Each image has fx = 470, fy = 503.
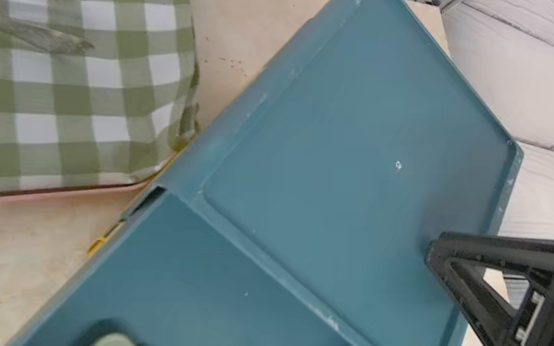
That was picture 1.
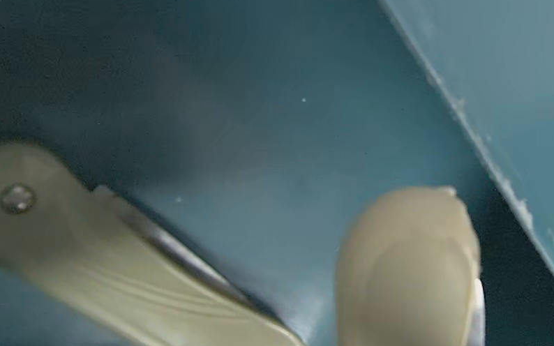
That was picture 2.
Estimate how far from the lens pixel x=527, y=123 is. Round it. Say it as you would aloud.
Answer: Nine centimetres.
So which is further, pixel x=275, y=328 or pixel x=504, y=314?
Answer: Pixel x=504, y=314.
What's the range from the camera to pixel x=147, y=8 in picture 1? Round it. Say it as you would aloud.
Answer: Forty-four centimetres.
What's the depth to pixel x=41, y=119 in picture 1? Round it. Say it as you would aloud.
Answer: Forty centimetres.
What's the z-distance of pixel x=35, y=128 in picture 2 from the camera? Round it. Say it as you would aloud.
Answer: Eleven centimetres.
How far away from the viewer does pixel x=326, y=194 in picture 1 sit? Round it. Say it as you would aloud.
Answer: Twenty-five centimetres.
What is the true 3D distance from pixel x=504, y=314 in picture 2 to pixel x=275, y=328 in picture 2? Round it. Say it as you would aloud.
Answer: Nine centimetres.
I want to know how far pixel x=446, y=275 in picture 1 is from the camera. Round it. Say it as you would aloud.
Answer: Twenty-five centimetres.
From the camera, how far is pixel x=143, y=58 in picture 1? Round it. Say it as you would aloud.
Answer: Forty-four centimetres.
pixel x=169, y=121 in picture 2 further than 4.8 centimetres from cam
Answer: Yes.
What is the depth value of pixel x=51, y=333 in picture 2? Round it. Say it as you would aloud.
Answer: Twelve centimetres.
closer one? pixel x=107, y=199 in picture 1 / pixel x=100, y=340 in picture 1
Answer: Pixel x=100, y=340 in picture 1.
